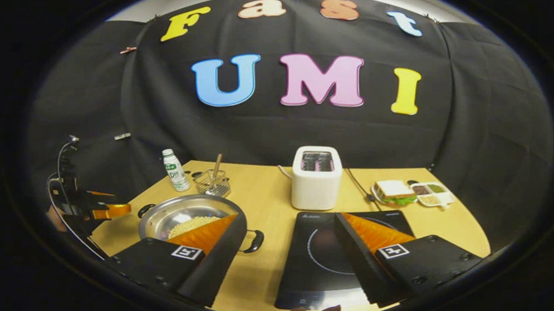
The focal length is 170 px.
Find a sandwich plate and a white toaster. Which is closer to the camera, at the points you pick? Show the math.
Sandwich plate: pixel (393, 191), depth ≈ 41.9 cm
White toaster: pixel (314, 178), depth ≈ 37.9 cm
Depths: 37.9 < 41.9
Closer: white toaster
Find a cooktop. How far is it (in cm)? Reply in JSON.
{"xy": [317, 267], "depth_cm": 22.8}
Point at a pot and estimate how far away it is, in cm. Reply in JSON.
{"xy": [172, 215], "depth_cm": 32.4}
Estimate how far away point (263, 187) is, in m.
0.583
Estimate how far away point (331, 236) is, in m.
0.305
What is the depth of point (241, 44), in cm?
52.6
